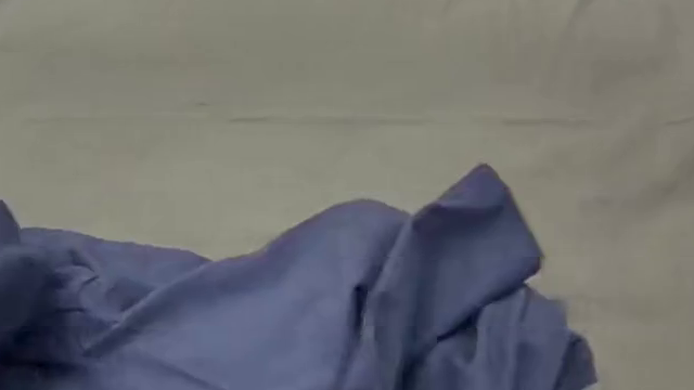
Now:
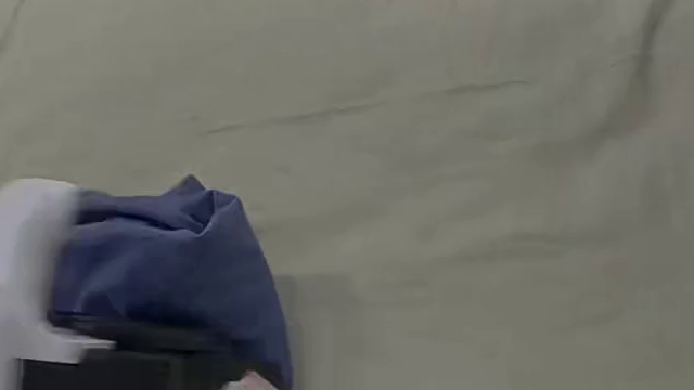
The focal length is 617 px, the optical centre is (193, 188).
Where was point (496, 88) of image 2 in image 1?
[555, 123]
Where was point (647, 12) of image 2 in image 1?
out of view
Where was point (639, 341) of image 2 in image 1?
out of view
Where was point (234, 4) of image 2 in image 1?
out of view
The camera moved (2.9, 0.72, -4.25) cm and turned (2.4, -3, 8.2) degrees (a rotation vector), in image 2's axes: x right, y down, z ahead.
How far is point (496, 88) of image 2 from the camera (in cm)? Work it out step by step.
Same point in image 1: (555, 123)
Lens distortion: too large to triangulate
Depth ~ 33.5 cm
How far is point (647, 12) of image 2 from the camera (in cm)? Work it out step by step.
Same point in image 1: out of view, so can't triangulate
Depth ~ 30.9 cm
